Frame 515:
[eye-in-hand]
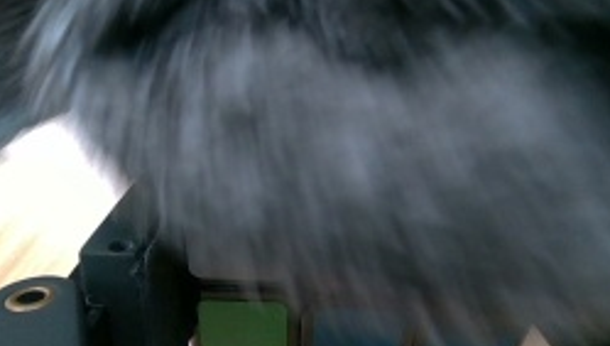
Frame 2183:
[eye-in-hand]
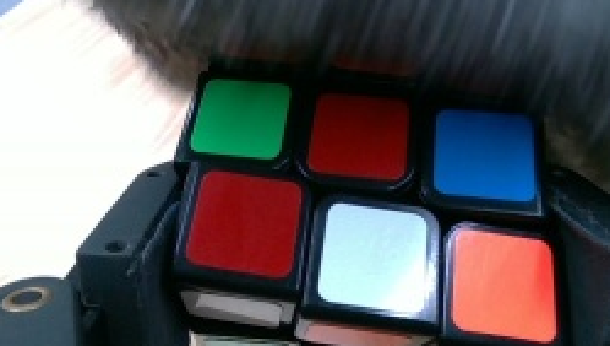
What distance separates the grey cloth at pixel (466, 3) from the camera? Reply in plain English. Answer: The camera is separated from the grey cloth at pixel (466, 3) by 97 mm.
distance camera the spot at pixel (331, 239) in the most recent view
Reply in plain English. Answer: The range from the camera to the spot at pixel (331, 239) in the most recent view is 82 mm.
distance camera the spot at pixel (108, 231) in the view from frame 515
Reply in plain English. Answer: Along the camera's viewing axis, the spot at pixel (108, 231) in the view from frame 515 is 79 mm out.
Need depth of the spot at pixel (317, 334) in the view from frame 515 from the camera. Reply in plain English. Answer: The camera sees the spot at pixel (317, 334) in the view from frame 515 at a depth of 97 mm.
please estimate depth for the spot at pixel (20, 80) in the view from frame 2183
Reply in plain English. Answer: Seen from the camera, the spot at pixel (20, 80) in the view from frame 2183 lies at a depth of 372 mm.
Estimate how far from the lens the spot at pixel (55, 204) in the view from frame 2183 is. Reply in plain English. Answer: The camera is separated from the spot at pixel (55, 204) in the view from frame 2183 by 276 mm.
